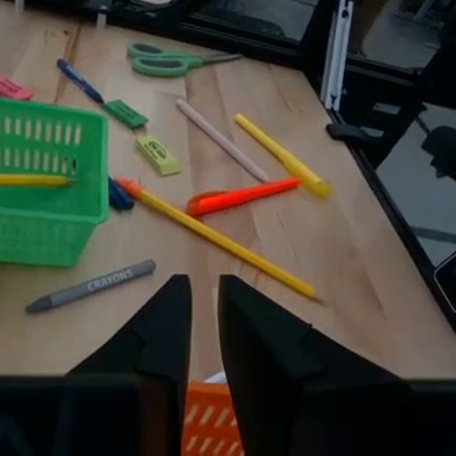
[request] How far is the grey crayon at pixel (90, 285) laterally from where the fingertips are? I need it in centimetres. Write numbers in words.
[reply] six centimetres to the left
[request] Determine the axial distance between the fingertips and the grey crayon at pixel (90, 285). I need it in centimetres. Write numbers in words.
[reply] thirteen centimetres
